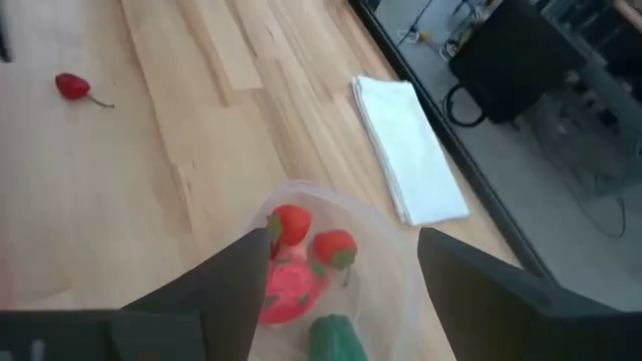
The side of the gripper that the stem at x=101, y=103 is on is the left.
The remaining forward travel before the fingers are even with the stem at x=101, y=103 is 227 mm.
